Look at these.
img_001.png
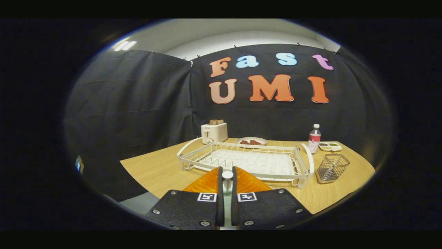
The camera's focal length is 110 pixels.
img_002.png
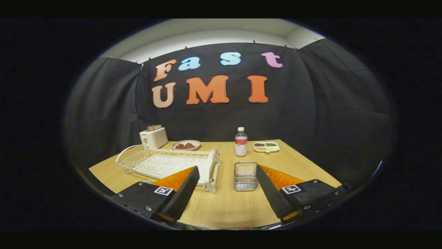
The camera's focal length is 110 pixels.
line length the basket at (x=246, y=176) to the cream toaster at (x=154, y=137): 25.0 inches
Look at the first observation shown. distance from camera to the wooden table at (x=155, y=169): 14.6 inches
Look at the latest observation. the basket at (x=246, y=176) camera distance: 13.5 inches
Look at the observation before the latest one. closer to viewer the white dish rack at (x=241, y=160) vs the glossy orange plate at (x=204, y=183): the glossy orange plate
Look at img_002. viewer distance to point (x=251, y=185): 12.0 inches
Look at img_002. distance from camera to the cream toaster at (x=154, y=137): 26.0 inches
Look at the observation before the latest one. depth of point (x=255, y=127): 33.3 inches
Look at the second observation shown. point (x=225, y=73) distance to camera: 30.0 inches
